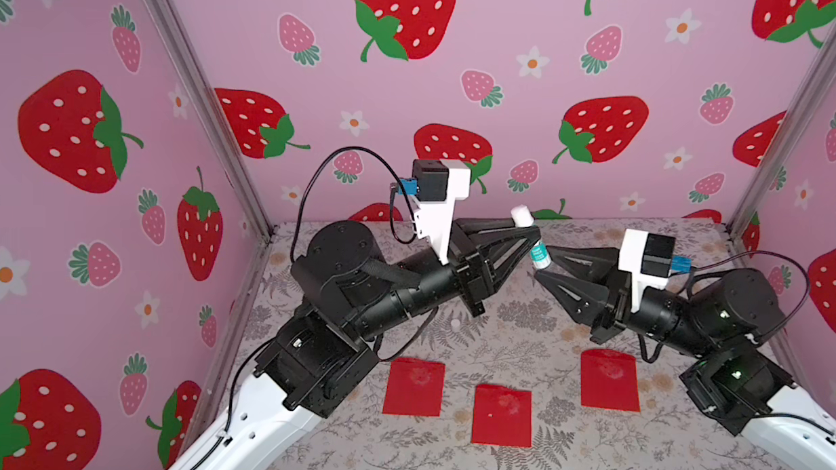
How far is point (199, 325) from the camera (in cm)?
99.6
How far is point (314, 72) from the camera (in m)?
0.96
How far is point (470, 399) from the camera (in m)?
0.95
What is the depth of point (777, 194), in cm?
112.8
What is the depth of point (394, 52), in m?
0.94
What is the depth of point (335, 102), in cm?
101.7
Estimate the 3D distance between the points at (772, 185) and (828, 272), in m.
0.27
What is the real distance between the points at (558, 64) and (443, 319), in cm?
56.5
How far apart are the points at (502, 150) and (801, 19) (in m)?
0.60
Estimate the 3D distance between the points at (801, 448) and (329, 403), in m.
0.44
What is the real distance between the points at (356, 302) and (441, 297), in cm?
8.9
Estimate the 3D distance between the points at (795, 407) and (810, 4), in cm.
77.3
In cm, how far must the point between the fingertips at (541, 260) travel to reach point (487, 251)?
9.4
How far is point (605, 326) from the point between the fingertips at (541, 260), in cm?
10.0
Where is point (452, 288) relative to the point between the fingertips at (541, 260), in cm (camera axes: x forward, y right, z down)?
-6.5, -9.5, 2.9
